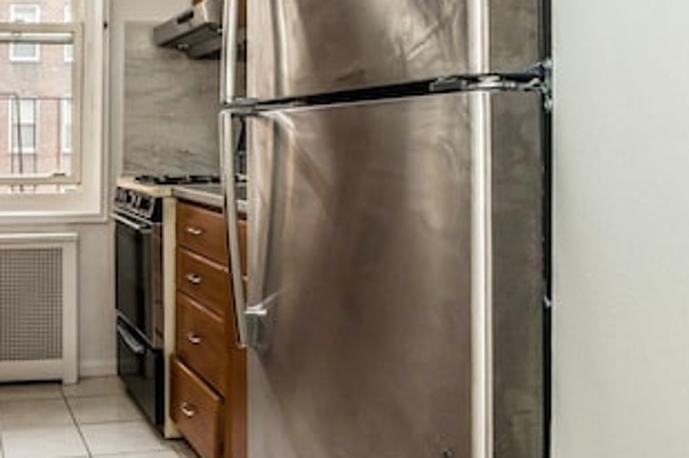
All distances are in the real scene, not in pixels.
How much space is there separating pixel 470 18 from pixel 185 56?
416 centimetres

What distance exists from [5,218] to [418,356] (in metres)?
4.10

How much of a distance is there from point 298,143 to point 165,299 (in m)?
2.44

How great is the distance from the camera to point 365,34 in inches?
64.9

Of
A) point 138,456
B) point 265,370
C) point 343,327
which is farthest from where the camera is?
point 138,456

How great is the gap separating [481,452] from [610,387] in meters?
0.20

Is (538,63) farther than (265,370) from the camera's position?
No

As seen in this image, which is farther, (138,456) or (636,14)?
(138,456)

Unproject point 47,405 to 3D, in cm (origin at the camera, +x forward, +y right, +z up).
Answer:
(485, -135, -81)

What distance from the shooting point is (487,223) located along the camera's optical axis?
1.40 m

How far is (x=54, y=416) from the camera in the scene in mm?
4650

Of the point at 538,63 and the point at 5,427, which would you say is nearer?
the point at 538,63

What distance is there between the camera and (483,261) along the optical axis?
4.62 feet

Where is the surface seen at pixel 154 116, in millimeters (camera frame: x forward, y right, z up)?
(5369, -957, 565)

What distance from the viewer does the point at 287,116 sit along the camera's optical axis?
76.0 inches

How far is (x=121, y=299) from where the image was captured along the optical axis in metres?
5.10

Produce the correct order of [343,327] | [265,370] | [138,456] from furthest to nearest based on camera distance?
[138,456], [265,370], [343,327]

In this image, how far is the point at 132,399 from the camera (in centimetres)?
494

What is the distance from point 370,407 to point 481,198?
0.44 meters

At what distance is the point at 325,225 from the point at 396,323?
27 cm

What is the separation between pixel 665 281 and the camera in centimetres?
121

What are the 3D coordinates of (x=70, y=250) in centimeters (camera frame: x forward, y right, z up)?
(528, -136, -11)

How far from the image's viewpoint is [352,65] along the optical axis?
1.69m
